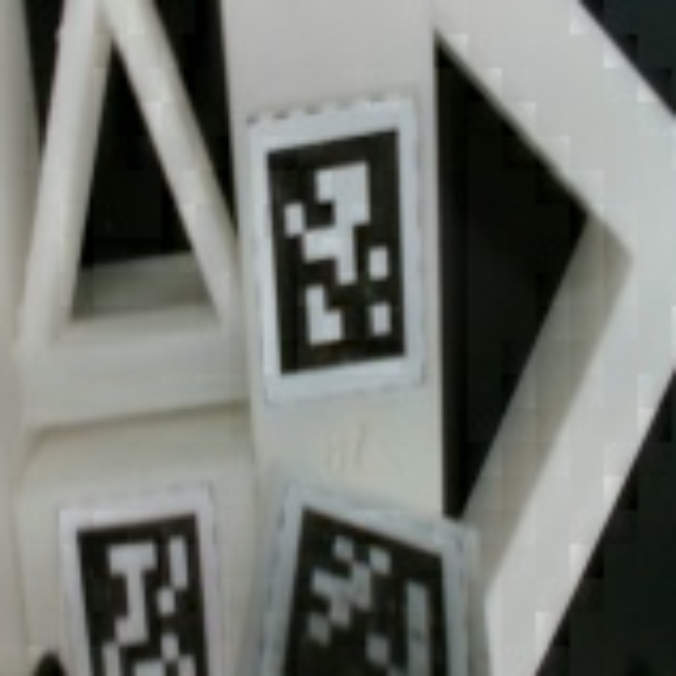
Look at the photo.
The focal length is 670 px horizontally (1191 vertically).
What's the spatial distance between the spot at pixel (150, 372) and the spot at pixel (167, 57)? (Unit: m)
~0.029 meters

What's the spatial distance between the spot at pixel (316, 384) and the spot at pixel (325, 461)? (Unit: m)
~0.007 meters

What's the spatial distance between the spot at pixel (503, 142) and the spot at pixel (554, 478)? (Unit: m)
~0.056 meters

